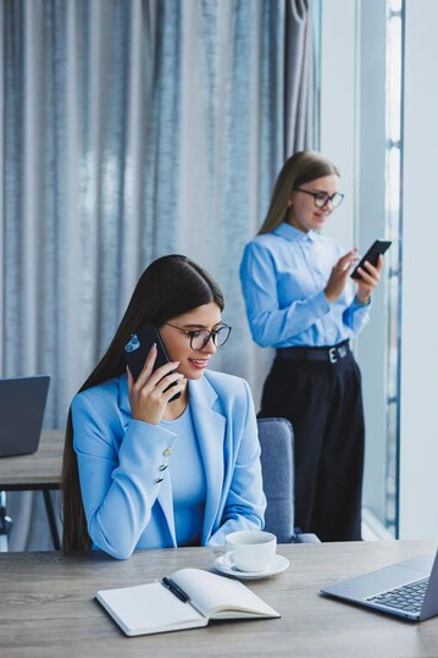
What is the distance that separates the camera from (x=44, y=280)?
12.6 ft

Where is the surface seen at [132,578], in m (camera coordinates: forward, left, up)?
(1.57, 0.15, -0.44)

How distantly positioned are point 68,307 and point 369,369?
1.31m

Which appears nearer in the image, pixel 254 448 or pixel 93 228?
pixel 254 448

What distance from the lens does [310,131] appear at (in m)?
3.80

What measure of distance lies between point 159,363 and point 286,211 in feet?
4.93

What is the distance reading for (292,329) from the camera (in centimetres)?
306

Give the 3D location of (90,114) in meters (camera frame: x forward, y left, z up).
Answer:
(3.78, 0.54, 0.90)

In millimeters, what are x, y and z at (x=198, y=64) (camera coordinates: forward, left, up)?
(3842, 89, 1131)

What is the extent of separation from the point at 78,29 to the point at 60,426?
1676 mm

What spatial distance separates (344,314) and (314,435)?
449 millimetres

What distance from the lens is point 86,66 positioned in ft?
12.4

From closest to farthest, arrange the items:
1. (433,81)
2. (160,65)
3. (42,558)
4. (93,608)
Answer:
(93,608)
(42,558)
(433,81)
(160,65)

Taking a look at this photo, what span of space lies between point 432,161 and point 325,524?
1440 millimetres

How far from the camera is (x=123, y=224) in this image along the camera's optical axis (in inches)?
150

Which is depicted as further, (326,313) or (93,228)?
(93,228)

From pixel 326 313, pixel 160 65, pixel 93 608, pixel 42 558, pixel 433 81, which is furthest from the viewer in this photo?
pixel 160 65

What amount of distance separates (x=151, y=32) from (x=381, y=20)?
955 millimetres

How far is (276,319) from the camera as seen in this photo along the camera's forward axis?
309 centimetres

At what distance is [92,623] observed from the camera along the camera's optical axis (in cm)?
137

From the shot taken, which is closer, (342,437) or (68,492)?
(68,492)

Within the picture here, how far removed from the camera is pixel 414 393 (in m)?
2.65

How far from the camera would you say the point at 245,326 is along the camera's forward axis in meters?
3.91
